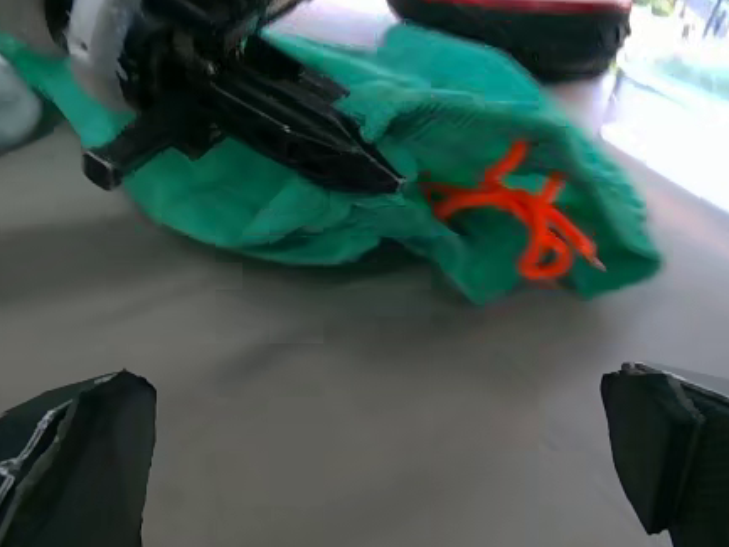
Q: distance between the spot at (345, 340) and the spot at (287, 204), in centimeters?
Around 6.2 cm, point to point.

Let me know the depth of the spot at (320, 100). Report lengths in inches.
Close to 10.0 in.

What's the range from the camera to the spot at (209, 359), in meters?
0.263 m from the camera.

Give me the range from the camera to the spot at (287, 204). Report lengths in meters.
It's 0.276 m away.

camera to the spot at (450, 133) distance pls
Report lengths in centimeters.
Estimated at 26.6 cm.

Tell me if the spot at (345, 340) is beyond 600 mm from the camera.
No.

